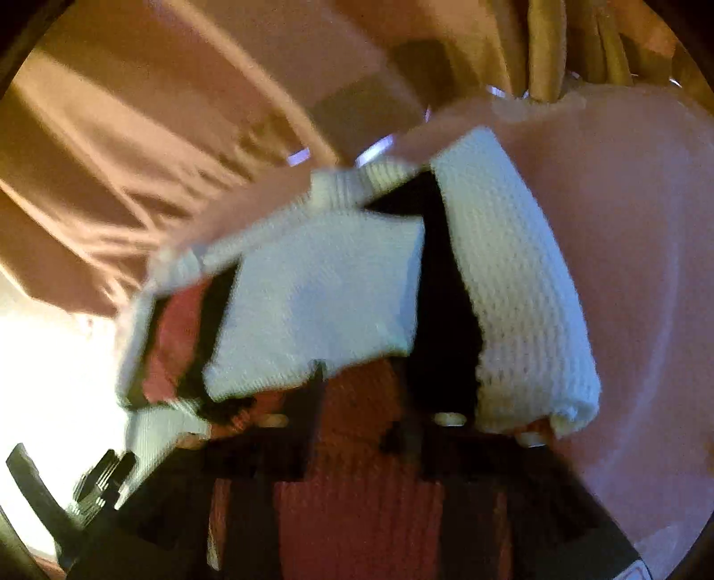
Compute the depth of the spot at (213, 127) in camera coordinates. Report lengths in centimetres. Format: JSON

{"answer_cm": 23.0}

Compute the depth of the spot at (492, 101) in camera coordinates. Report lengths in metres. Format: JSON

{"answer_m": 0.172}

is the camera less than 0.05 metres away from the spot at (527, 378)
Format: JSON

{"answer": false}

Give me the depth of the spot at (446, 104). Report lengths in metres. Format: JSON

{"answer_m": 0.198}

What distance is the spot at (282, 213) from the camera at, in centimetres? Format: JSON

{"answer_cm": 23.3}

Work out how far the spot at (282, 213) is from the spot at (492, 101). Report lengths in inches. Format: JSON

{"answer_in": 8.6}

